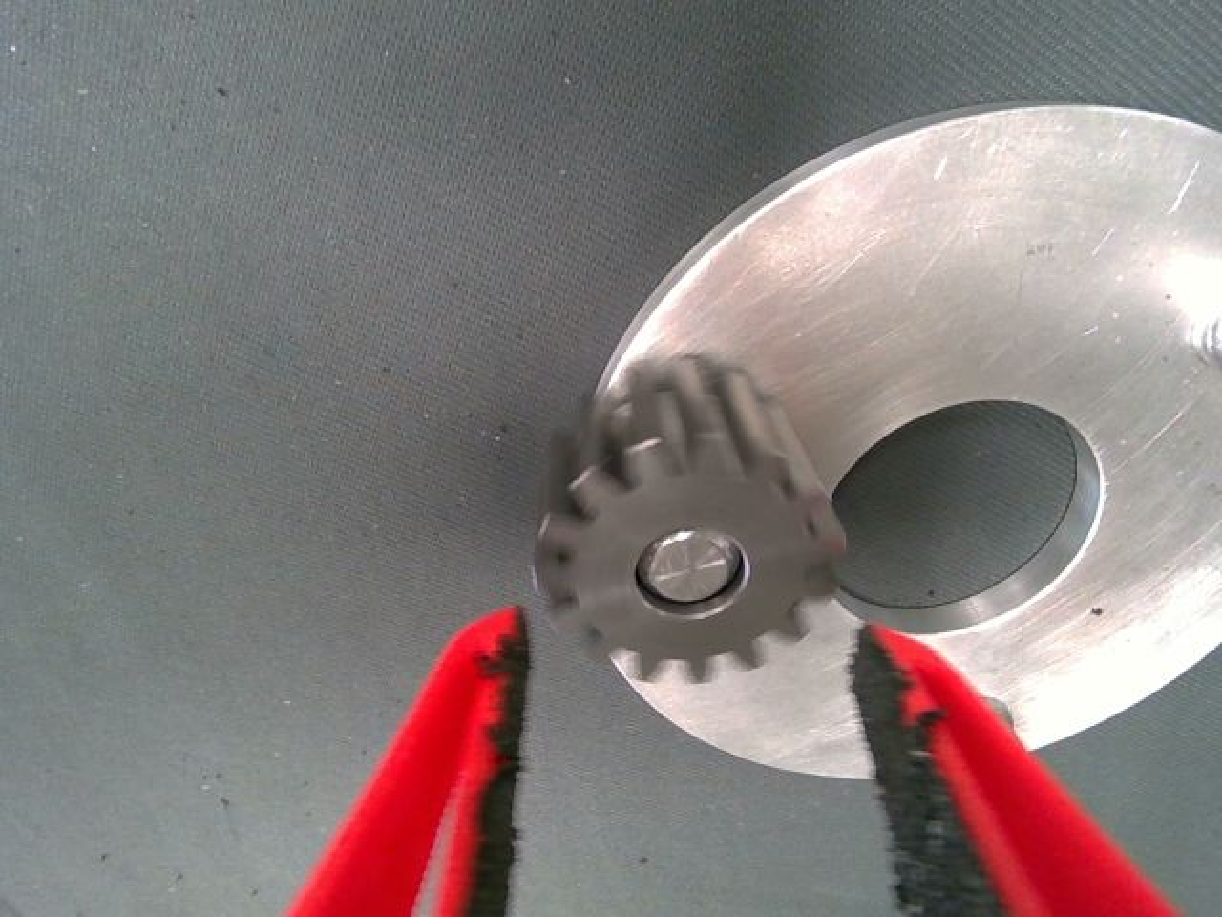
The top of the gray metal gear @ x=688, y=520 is 35 mm above the table.
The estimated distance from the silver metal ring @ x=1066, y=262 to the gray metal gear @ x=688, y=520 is 70 mm.
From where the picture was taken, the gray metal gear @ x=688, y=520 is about 95 mm away.
